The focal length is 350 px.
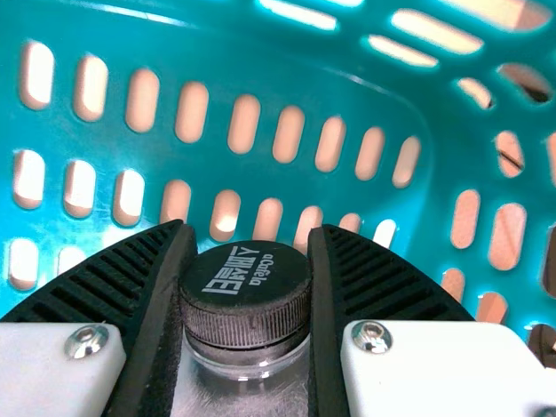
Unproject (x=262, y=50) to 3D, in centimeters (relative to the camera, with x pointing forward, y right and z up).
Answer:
(12.7, -0.6, 5.9)

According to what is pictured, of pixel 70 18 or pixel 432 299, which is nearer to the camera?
pixel 432 299

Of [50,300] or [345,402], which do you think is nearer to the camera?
[345,402]

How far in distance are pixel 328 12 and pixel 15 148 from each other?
0.12 m

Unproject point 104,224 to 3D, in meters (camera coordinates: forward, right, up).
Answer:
(0.136, -0.069, -0.006)

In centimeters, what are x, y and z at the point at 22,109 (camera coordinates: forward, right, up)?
(12.0, -9.0, 3.5)

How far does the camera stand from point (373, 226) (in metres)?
0.15

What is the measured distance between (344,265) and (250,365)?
3.8 cm

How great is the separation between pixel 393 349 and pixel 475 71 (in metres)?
0.08

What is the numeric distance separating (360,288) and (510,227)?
0.213ft

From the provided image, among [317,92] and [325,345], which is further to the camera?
[317,92]

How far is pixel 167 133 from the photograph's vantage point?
13.1 cm

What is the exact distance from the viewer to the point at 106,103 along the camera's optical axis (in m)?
0.12

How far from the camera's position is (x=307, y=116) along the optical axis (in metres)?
0.14

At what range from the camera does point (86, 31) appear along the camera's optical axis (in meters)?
0.12

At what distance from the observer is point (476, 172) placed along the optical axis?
0.13m

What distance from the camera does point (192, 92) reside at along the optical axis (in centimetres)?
12.8

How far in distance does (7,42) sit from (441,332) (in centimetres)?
15.3

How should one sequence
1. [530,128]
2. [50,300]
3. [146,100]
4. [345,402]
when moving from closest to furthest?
[345,402], [50,300], [530,128], [146,100]

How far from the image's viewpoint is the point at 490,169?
0.12 m

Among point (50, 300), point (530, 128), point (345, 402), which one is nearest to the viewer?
point (345, 402)

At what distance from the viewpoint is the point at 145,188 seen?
135 millimetres

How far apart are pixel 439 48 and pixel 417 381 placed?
86 millimetres
